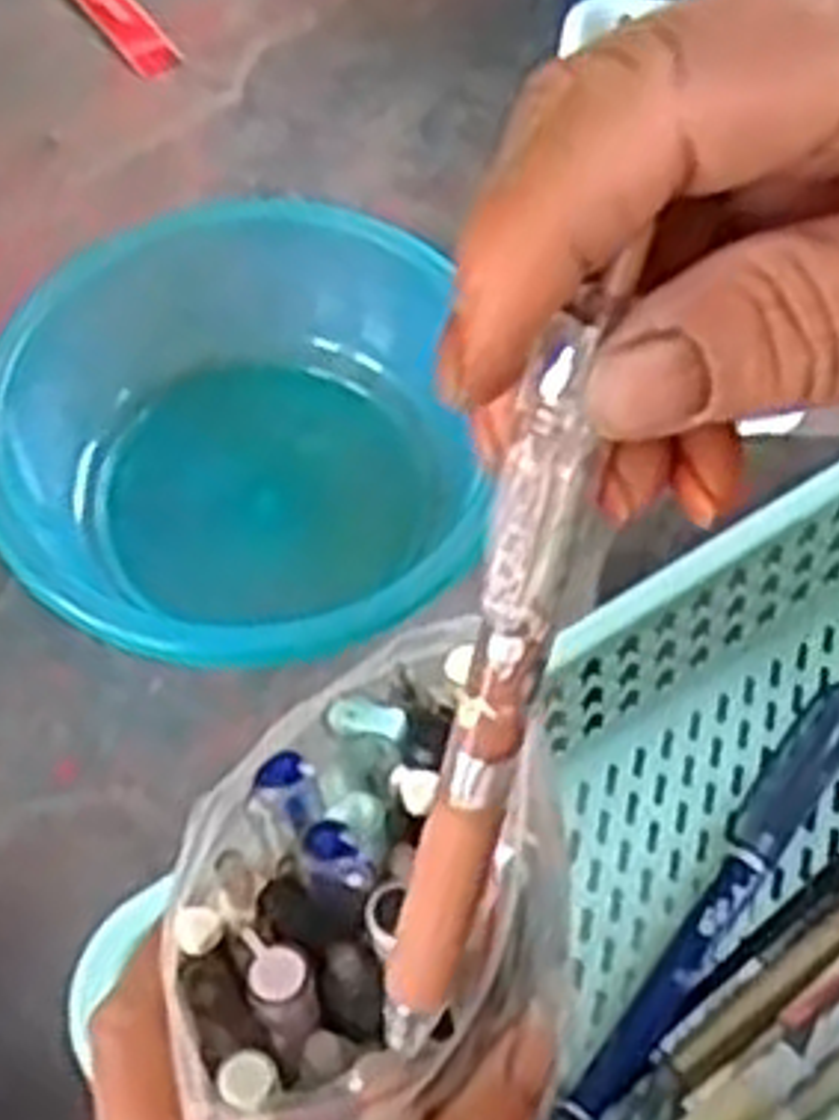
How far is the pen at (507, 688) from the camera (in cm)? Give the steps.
Edge pixels: (620, 258), (405, 1056)
Physical size parallel to the image plane ≈ 11.3 cm
Apparent size = √((620 − 405)² + (1056 − 258)²) = 826 px
Focal length ≈ 1740 px
Depth = focal length × physical size / apparent size = 1740 × 11.3 / 826 = 23.8 cm
